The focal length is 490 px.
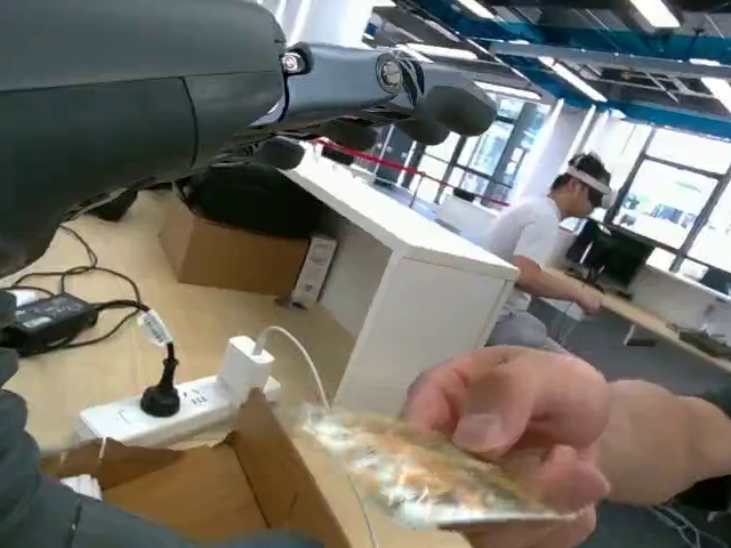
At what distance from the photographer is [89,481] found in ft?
1.019

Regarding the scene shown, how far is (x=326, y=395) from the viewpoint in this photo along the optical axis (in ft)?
2.126

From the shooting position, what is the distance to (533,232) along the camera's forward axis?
179.7 centimetres

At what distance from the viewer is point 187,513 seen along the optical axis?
323 mm

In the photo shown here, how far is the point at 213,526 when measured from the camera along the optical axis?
1.039ft
